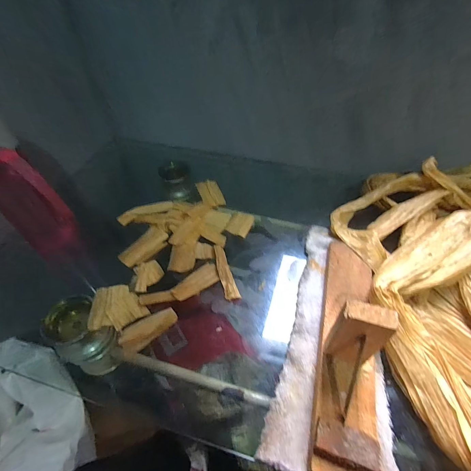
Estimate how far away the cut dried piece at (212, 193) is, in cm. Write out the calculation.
Edges: (205, 181), (216, 207)
Actual size ≈ 5.4 cm
Size in the image = √((216 − 205)² + (207 − 181)²) = 28 px
Focal length ≈ 270 px
Distance from the camera = focal length × actual size ÷ size in the image = 270 × 5.4 ÷ 28 = 52.1 cm
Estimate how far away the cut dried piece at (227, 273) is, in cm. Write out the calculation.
Edges: (215, 245), (234, 300)
Actual size ≈ 8.7 cm
Size in the image = √((234 − 215)² + (300 − 245)²) = 58 px
Distance from the camera = focal length × actual size ÷ size in the image = 270 × 8.7 ÷ 58 = 40.5 cm
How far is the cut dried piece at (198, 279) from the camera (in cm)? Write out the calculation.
Edges: (174, 297), (216, 269)
Actual size ≈ 7.3 cm
Size in the image = √((216 − 174)² + (297 − 269)²) = 50 px
Distance from the camera = focal length × actual size ÷ size in the image = 270 × 7.3 ÷ 50 = 39.4 cm
